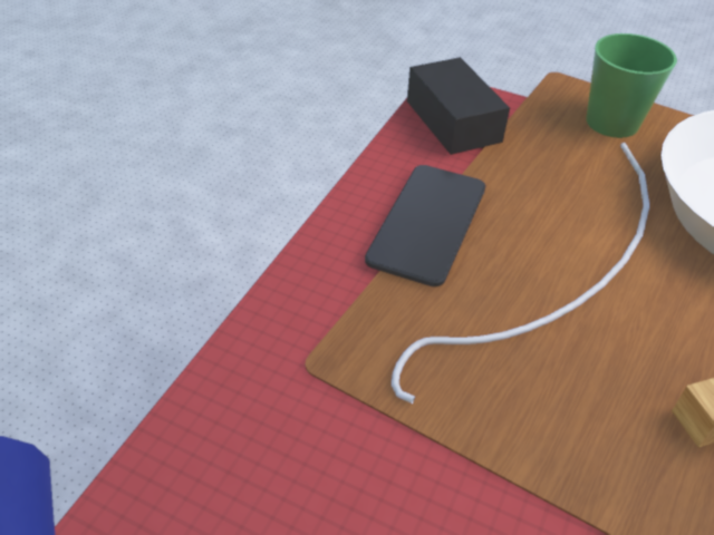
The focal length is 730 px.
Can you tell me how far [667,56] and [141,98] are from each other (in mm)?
1477

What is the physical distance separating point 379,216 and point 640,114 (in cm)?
31.1

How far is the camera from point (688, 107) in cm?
197.1

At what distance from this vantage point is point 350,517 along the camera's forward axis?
489 mm

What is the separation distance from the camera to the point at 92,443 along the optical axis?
120.9 cm

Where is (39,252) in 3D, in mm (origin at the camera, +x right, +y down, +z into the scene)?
(-658, -31, 1514)

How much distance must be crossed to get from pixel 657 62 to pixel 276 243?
0.931m

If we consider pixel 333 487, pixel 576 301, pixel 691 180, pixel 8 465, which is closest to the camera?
pixel 8 465

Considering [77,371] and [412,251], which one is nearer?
[412,251]

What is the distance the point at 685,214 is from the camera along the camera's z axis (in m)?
0.675

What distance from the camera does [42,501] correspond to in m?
0.280

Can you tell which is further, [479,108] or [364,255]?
[479,108]

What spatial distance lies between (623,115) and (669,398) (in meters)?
0.341

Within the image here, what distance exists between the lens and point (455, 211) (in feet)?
2.278

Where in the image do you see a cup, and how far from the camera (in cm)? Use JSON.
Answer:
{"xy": [625, 88], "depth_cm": 74.8}

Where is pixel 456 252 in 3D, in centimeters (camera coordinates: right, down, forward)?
(9.0, -1.4, 65.7)

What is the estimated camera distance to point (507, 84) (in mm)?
2026

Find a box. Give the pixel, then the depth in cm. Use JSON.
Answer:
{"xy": [456, 105], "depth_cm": 75.4}

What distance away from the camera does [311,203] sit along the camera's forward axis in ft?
5.408

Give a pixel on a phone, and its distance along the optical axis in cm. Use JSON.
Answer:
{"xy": [426, 225], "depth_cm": 67.9}
